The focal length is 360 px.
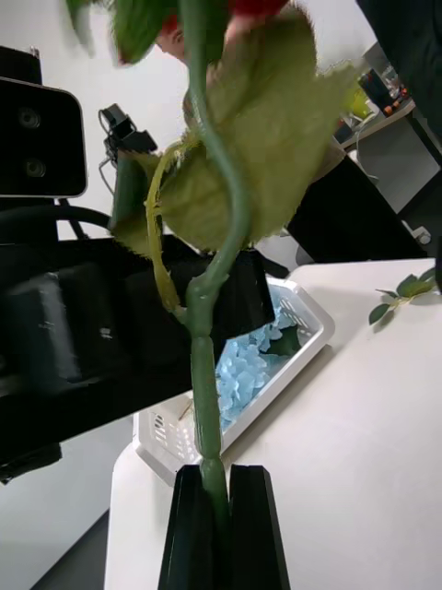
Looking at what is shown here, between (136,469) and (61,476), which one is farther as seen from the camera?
(61,476)

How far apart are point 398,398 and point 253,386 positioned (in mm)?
217

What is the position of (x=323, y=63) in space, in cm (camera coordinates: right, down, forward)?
(64.1, -139.2, 213.9)

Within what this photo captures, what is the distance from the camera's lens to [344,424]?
44.3cm

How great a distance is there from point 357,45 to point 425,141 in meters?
0.886

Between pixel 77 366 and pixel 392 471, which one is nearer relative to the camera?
pixel 77 366

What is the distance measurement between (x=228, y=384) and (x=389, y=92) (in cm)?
209.6

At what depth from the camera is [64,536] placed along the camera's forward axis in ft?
7.812

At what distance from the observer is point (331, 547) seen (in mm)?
339

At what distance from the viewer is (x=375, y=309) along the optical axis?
55.1 cm

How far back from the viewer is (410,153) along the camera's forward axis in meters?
2.439

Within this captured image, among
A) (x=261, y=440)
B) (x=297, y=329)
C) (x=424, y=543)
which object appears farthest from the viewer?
(x=297, y=329)

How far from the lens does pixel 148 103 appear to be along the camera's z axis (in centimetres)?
204.3

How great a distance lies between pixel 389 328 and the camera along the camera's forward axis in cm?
51.5

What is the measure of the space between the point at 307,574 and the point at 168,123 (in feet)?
7.121

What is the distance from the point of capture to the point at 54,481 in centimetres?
228.1

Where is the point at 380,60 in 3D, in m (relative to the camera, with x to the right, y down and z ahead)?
(0.993, -1.426, 2.163)

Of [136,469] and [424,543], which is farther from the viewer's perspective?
[136,469]

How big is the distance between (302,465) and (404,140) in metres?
2.610

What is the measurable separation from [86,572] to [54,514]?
438 millimetres

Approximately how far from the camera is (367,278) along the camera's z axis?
2.194 ft

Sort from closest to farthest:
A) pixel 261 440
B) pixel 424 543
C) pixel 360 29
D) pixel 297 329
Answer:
pixel 424 543, pixel 261 440, pixel 297 329, pixel 360 29

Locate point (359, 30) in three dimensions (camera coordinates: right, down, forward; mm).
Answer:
(853, -1581, 2132)
